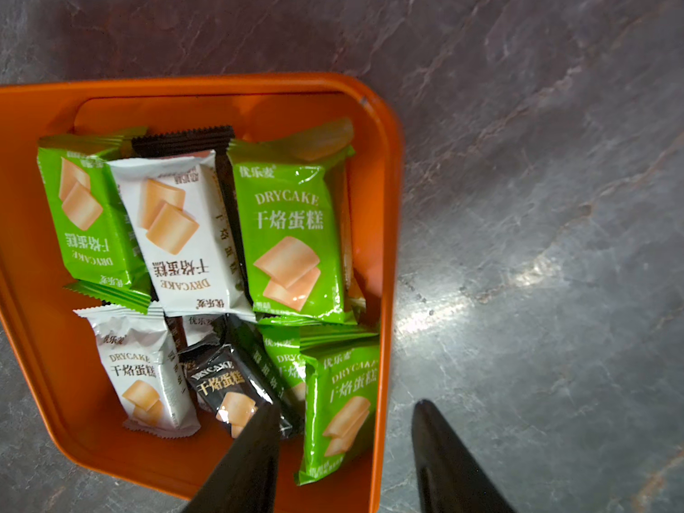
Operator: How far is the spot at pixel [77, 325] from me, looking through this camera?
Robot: Around 18.0 centimetres
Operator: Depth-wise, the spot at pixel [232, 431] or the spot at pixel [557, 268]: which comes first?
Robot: The spot at pixel [557, 268]
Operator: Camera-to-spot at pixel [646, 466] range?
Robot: Around 16.4 centimetres
